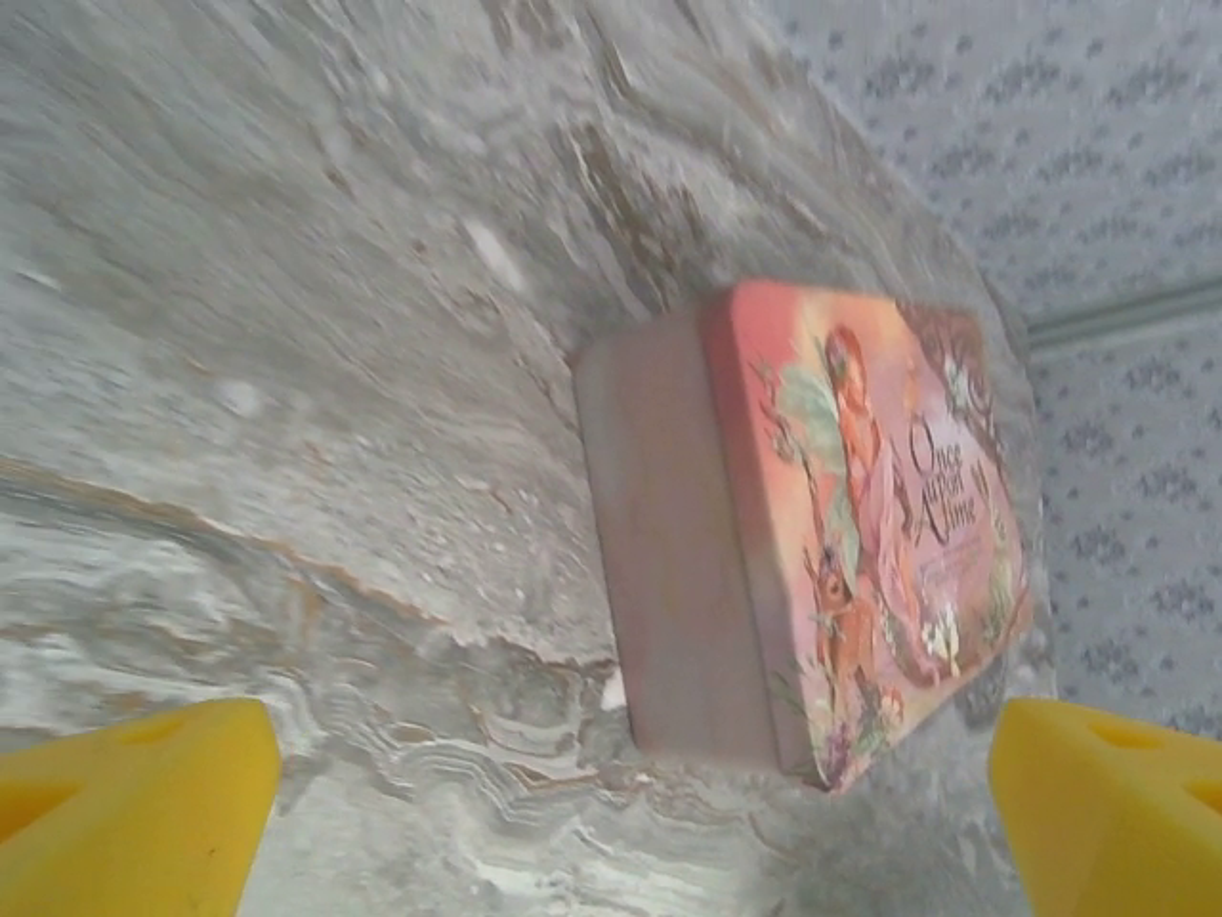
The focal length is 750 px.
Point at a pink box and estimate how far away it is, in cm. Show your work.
Location: (808, 530)
Edge pixels: (765, 281), (851, 782)
Span in pixels = √((851 − 765)² + (782 − 281)²) = 508 px
Real span ≈ 17.8 cm
Depth = focal length × real span ÷ span in pixels = 750 × 17.8 ÷ 508 = 26.3 cm
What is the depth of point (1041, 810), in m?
0.083
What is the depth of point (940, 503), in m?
0.348
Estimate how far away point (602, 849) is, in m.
0.284
